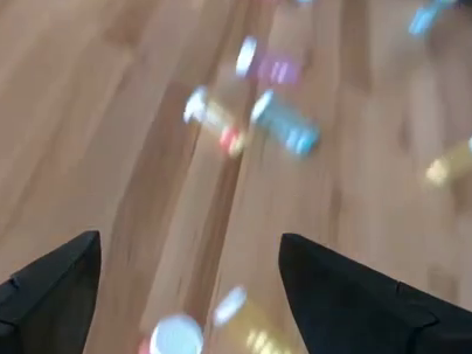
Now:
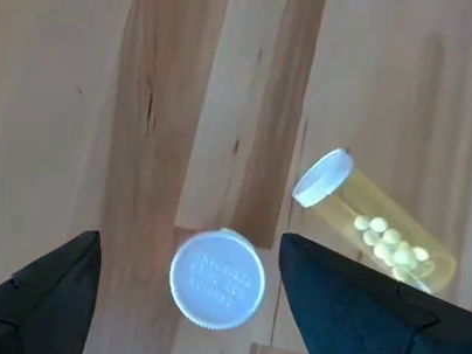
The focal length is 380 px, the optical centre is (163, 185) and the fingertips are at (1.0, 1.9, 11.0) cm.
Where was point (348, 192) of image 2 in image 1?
[245, 313]
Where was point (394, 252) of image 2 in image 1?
out of view
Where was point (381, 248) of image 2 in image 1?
out of view
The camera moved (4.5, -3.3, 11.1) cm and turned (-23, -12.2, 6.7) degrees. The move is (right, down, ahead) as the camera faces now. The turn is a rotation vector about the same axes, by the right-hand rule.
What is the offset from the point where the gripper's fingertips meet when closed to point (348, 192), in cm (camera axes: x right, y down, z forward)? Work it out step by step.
Match in image 1: (245, 313)
Lens distortion: small
Corrected for the turn = (245, 313) rotated by (23, 12.2, -6.7) degrees = (336, 144)
Disparity in y = 144 − 192 = -48 px
Pixels from centre = 144 − 185 = -41 px
Depth = (focal length × move down − pixels from centre × move ahead) / disparity = (380 × (-3.3) − (-41) × 11.1) / (-48) = (-1254 − (-455.1)) / (-48) = -798.9 / (-48) = 16.6 cm
Right of the camera = (x − centre x) × depth / focal length = (348 − 163) × 16.6 / 380 = 8.1 cm
Down from the camera = (y − centre y) × depth / focal length = (192 − 185) × 16.6 / 380 = 0.3 cm
Offset = (right, down, depth) − fingertips = (8.1, 0.3, 16.6) − (1.0, 1.9, 11.0) = (7.1, -1.6, 5.6) cm
Between the fingers? no
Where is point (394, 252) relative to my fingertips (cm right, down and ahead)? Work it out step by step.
Match in image 1: out of view, so can't triangulate
Depth by eye ≈ 17.2 cm
Right of the camera ≈ 10.6 cm
Down from the camera ≈ 3.1 cm
Offset = (right, down, depth) − fingertips = (10.6, 3.1, 17.2) − (1.0, 1.9, 11.0) = (9.6, 1.2, 6.2) cm
Between the fingers? no
